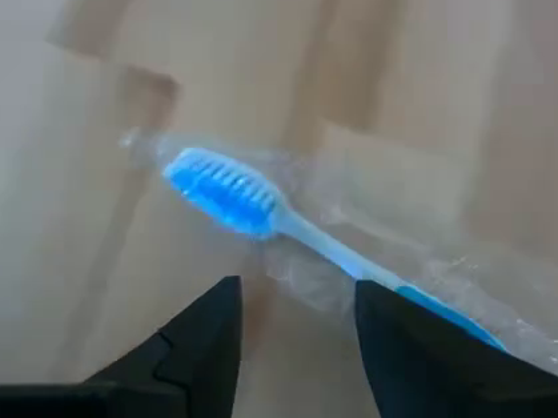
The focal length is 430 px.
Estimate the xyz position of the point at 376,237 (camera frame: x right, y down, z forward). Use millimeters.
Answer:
(26, 8, 117)

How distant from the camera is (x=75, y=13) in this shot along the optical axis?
13.3 cm

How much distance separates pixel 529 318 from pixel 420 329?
5.4cm

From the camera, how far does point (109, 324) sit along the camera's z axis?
11.0cm

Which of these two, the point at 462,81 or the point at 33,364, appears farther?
the point at 462,81

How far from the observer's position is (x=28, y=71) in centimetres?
12.8

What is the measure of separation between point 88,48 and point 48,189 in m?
0.046

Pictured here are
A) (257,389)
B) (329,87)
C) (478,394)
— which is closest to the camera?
(478,394)

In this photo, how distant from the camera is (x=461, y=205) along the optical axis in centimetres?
12.0

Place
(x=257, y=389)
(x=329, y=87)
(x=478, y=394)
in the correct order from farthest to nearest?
(x=329, y=87) > (x=257, y=389) > (x=478, y=394)

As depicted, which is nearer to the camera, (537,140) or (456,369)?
(456,369)

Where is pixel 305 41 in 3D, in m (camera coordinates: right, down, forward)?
(0.008, -0.050, 0.132)

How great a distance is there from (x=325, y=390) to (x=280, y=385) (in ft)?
0.037

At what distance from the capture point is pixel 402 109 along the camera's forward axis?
0.417 ft

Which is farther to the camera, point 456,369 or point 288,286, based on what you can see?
point 288,286

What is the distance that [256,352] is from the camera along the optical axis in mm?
109

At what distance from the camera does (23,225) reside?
4.56 inches

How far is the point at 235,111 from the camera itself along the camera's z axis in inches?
4.96

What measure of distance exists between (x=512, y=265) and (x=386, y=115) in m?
0.053

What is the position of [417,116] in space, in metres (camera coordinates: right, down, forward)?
(0.040, -0.027, 0.127)

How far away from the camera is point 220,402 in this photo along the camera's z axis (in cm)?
7.8

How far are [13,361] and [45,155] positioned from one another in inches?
2.24

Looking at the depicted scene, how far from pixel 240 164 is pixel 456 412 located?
0.264 ft
